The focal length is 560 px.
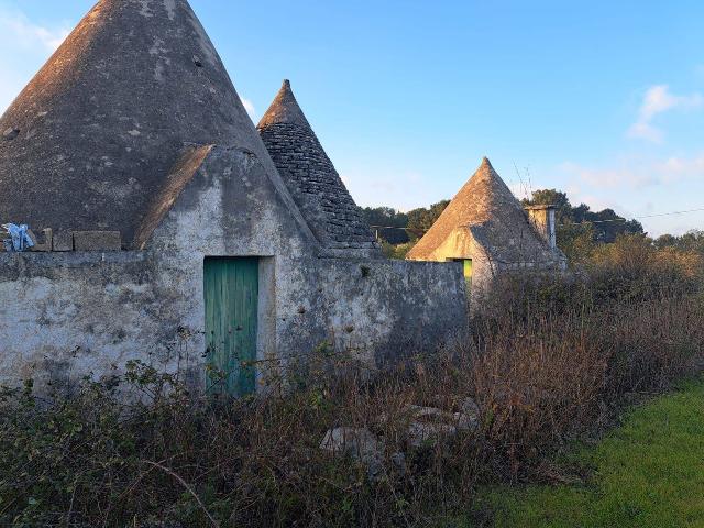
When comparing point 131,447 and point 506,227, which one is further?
point 506,227

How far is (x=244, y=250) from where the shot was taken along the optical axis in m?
5.91

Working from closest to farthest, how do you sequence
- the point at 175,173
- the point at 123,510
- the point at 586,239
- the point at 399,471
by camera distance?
the point at 123,510 → the point at 399,471 → the point at 175,173 → the point at 586,239

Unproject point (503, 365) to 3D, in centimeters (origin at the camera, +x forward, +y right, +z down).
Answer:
(592, 161, 108)

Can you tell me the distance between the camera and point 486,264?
12609 millimetres

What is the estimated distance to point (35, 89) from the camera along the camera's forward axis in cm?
684

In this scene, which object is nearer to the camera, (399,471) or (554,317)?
(399,471)

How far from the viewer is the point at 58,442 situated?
3.51 meters

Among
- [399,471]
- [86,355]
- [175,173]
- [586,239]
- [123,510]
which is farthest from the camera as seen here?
[586,239]

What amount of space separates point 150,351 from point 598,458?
4243 mm

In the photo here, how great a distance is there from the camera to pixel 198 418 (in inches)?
167

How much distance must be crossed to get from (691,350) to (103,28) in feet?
30.5

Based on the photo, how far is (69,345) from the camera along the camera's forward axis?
4.82 m

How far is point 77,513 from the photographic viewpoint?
3082mm

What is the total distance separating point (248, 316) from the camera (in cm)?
623

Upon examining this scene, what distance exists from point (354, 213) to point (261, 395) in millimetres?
4357

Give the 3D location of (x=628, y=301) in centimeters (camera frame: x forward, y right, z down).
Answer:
(1023, 507, 70)

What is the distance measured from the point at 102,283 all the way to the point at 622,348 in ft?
20.8

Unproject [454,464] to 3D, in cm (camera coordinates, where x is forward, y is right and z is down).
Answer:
(448, 83, 161)

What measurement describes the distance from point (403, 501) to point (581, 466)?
7.06ft

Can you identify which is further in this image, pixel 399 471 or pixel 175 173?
pixel 175 173

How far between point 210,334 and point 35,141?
2899 millimetres

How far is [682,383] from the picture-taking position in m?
7.56
